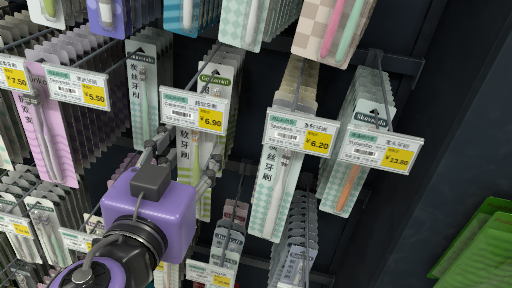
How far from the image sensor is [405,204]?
1.874 feet

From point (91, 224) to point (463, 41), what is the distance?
72.1cm

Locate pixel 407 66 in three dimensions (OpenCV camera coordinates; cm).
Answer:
(27.7, -14.2, 63.4)

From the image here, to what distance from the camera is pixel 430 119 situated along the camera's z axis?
1.779 feet

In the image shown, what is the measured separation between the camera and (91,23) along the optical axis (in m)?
0.43

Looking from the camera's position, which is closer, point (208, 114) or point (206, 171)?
point (208, 114)

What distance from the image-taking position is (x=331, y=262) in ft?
3.24

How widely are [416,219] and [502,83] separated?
9.11 inches

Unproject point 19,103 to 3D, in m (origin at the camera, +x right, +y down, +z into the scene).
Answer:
(-0.367, -0.063, 0.538)

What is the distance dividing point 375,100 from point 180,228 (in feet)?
1.14

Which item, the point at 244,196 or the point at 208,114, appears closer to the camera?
the point at 208,114

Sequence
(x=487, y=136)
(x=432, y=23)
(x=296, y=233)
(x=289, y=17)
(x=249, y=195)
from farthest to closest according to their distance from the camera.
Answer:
(x=249, y=195) → (x=296, y=233) → (x=432, y=23) → (x=289, y=17) → (x=487, y=136)

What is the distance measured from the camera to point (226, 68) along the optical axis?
0.56 meters

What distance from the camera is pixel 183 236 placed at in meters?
0.38

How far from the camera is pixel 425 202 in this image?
51.3 cm

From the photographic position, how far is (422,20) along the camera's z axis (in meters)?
0.62

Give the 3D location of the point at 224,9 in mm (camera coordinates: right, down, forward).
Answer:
(-38, -162, 417)

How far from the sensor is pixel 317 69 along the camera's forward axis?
0.60 meters

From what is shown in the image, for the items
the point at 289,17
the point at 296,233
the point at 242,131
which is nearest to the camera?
the point at 289,17

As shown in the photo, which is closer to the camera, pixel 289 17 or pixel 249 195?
pixel 289 17

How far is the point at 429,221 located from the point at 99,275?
46.4 centimetres

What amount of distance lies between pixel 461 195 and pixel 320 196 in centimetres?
24.3

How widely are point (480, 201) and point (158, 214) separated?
1.448ft
